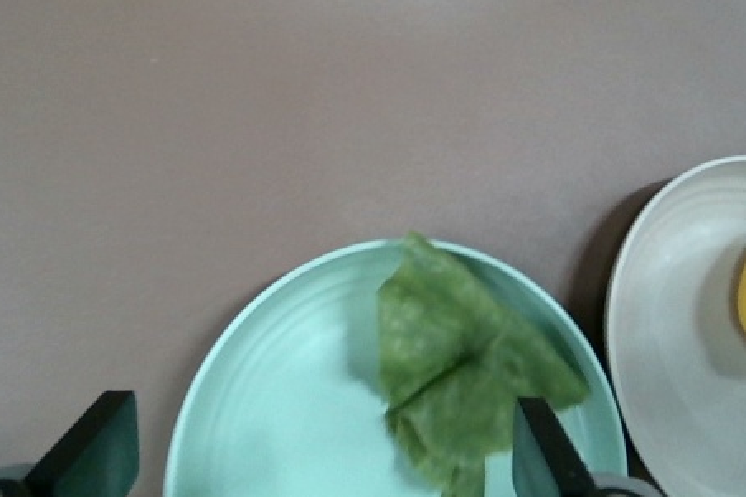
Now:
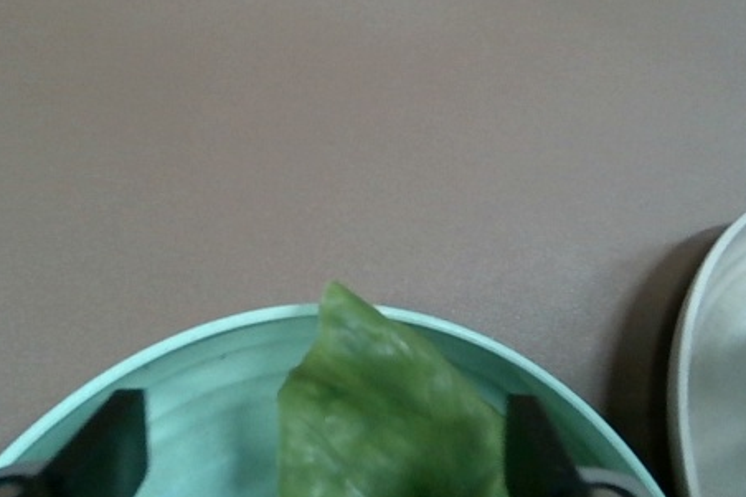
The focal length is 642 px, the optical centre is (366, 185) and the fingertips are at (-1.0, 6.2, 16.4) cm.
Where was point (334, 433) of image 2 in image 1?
[407, 313]
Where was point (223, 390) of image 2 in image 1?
[338, 286]
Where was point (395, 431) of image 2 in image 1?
[441, 312]
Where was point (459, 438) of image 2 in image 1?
[477, 316]
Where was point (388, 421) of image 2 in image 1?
[437, 307]
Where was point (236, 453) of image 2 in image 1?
[347, 319]
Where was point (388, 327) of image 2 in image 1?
[440, 256]
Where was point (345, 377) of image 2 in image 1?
[415, 283]
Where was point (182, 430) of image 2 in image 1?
[315, 308]
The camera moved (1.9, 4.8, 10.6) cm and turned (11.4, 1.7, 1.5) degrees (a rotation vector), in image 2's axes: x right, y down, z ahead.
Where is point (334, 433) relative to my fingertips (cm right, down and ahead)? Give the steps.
In image 1: (407, 313)
Lens distortion: small
Corrected for the turn = (407, 313) rotated by (-11.4, -1.7, -1.5) degrees = (395, 452)
Disparity in x = 395 − 334 = 61 px
Pixels from centre = 395 − 366 = 29 px
Depth = (focal length × move right − pixels from centre × move ahead) / disparity = (642 × 1.9 − 29 × 10.6) / 61 = (1219.8 − 307.4) / 61 = 912.4 / 61 = 15.0 cm
Right of the camera = (x − centre x) × depth / focal length = (334 − 366) × 15.0 / 642 = -0.7 cm
Down from the camera = (y − centre y) × depth / focal length = (433 − 185) × 15.0 / 642 = 5.8 cm
Offset = (right, down, depth) − fingertips = (-0.7, 5.8, 15.0) − (-1.0, 6.2, 16.4) = (0.3, -0.4, -1.4) cm
Between the fingers? yes
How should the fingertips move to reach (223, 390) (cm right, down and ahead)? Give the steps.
In image 1: (338, 286)
Lens distortion: small
Corrected for the turn = (338, 286) rotated by (-11.4, -1.7, -1.5) degrees = (321, 424)
Disparity in x = 321 − 223 = 98 px
Pixels from centre = 321 − 366 = -45 px
Depth = (focal length × move right − pixels from centre × move ahead) / disparity = (642 × 1.9 − (-45) × 10.6) / 98 = (1219.8 − (-477)) / 98 = 1696.8 / 98 = 17.3 cm
Right of the camera = (x − centre x) × depth / focal length = (223 − 366) × 17.3 / 642 = -3.9 cm
Down from the camera = (y − centre y) × depth / focal length = (390 − 185) × 17.3 / 642 = 5.5 cm
Offset = (right, down, depth) − fingertips = (-3.9, 5.5, 17.3) − (-1.0, 6.2, 16.4) = (-2.9, -0.7, 0.9) cm
Between the fingers? maybe
